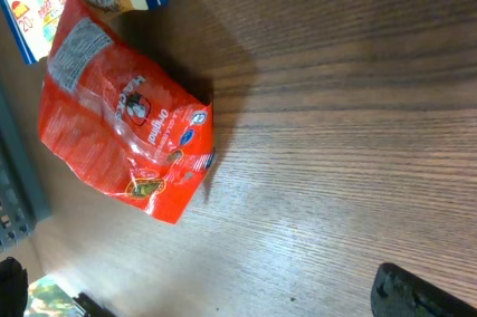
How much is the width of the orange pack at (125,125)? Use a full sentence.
The span of the orange pack at (125,125) from edge to edge is 127 mm.
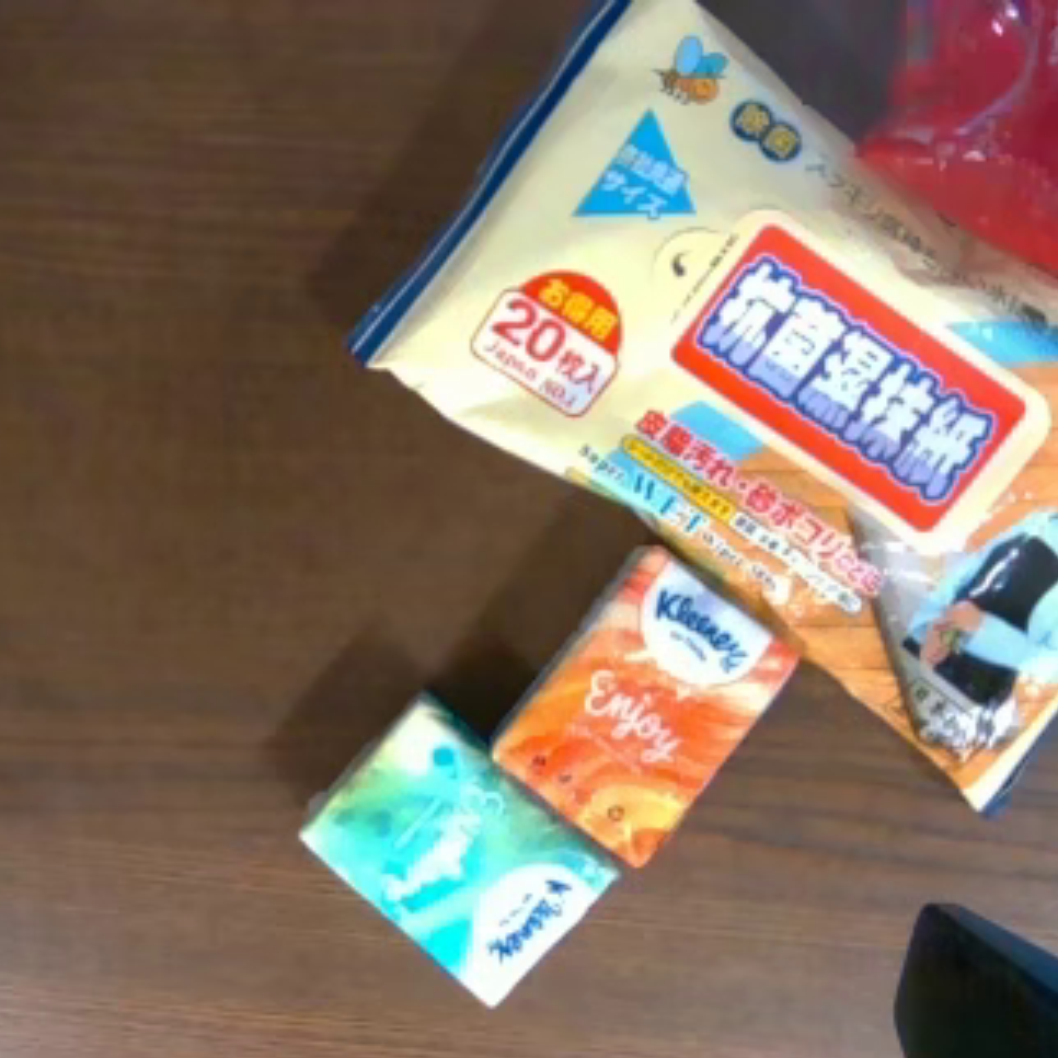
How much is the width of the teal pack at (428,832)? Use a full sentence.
The span of the teal pack at (428,832) from edge to edge is 50 mm.
